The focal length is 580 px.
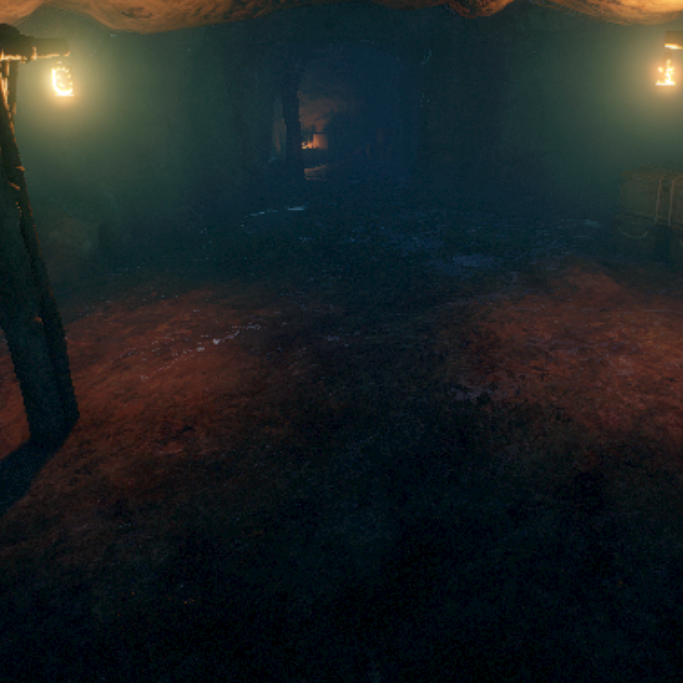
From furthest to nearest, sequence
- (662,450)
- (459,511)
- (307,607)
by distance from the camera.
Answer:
(662,450)
(459,511)
(307,607)

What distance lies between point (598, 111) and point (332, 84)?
12.6 meters

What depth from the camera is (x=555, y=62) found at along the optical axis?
1335cm

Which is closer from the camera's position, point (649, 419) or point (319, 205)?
point (649, 419)

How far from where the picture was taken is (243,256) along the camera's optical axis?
12643mm

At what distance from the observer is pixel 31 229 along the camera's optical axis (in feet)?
21.0

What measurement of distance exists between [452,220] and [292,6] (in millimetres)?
6888

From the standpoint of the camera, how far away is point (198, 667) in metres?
4.49

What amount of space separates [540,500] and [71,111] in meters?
11.6

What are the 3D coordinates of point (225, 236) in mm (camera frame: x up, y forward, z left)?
(2538, 13987, 2700)

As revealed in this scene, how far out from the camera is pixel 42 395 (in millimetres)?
6844

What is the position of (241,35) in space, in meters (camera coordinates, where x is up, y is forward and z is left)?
(7.85, 14.30, 2.57)

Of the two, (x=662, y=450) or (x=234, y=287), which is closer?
(x=662, y=450)

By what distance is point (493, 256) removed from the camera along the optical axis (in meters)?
11.8

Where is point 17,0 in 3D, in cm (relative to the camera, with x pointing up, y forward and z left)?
(461, 784, 436)

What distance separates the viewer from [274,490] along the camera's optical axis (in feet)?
19.5

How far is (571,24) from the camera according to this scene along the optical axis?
1184 cm

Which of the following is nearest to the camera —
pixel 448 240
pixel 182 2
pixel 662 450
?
pixel 662 450

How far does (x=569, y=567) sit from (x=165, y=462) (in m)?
4.07

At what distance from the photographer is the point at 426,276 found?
10.5 m

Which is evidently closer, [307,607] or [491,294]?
[307,607]

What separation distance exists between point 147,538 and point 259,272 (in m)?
6.66

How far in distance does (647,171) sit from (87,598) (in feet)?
36.7
